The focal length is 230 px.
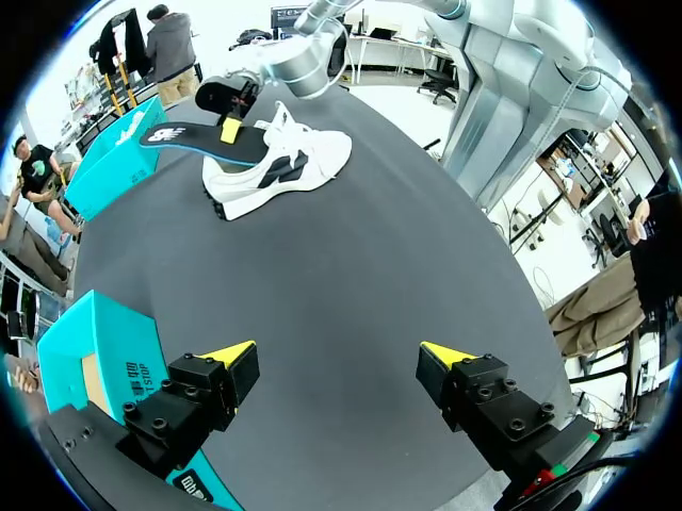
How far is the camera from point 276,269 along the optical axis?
1.059 feet

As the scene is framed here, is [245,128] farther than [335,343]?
Yes

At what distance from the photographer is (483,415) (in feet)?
0.151

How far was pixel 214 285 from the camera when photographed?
0.303m

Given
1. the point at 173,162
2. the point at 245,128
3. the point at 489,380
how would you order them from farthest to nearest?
the point at 173,162, the point at 245,128, the point at 489,380

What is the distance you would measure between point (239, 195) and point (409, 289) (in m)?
0.310

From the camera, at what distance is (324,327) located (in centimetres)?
29.1

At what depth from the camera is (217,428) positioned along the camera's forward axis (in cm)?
5.6

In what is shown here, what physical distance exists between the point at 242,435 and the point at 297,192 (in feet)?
1.330

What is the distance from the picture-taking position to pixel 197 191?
0.384 meters

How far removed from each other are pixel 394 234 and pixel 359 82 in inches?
125.49

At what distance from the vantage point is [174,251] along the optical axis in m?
0.321

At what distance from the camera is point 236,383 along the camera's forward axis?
7.7 cm

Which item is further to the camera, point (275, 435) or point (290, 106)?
point (290, 106)

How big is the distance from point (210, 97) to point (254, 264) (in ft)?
1.036

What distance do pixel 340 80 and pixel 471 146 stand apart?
9.351ft

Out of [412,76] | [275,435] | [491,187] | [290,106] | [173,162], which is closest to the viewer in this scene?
[275,435]

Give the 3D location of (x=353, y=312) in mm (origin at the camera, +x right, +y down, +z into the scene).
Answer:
(19, 71, 303)

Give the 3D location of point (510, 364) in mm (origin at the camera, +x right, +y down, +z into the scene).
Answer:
(294, 178, 271)

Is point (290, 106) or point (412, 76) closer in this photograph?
point (290, 106)

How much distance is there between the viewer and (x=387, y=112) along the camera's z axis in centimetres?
198.0

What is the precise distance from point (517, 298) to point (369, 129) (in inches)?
20.46

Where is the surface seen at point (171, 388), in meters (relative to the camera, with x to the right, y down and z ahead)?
(-0.061, 0.046, 0.054)
